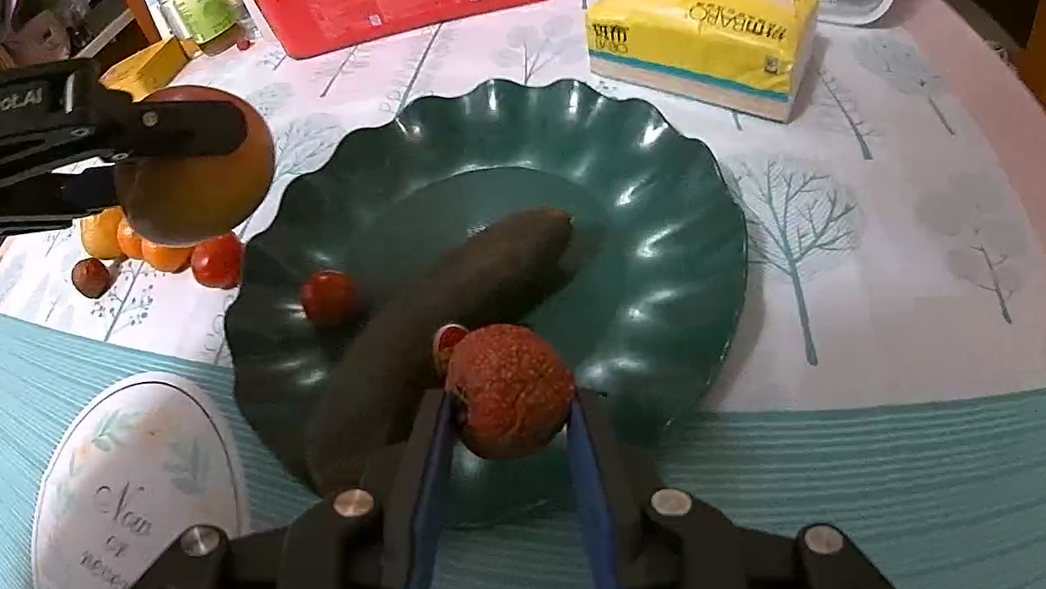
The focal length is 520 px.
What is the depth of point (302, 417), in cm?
19.4
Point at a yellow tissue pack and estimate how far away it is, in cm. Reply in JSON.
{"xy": [674, 29], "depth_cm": 26.3}
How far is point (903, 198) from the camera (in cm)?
21.4
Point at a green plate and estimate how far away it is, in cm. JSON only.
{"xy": [641, 323], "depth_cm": 19.8}
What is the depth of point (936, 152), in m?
0.227
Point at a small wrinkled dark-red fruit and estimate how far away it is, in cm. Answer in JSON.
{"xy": [514, 384], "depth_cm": 10.9}
